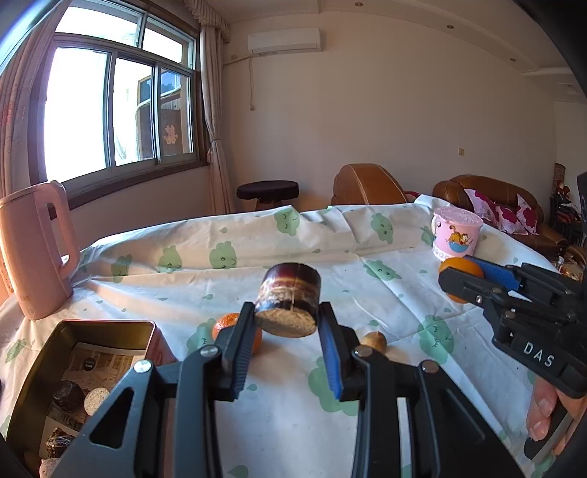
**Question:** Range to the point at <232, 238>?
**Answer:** The camera sees the point at <232, 238> at a depth of 36 cm.

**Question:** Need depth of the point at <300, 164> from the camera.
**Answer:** The point at <300, 164> sits 238 cm from the camera.

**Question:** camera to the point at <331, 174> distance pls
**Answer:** The camera depth at the point at <331, 174> is 239 cm.

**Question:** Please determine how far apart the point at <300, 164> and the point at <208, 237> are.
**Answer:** The Euclidean distance from the point at <300, 164> to the point at <208, 237> measures 220 cm.

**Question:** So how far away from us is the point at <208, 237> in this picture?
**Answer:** Relative to the camera, the point at <208, 237> sits at a depth of 35 cm.

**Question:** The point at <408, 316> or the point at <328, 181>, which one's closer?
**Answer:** The nearer to the camera, of the point at <328, 181> and the point at <408, 316>, is the point at <408, 316>.

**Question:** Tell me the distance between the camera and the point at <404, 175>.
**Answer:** From the viewpoint of this photo, the point at <404, 175> is 228 cm away.

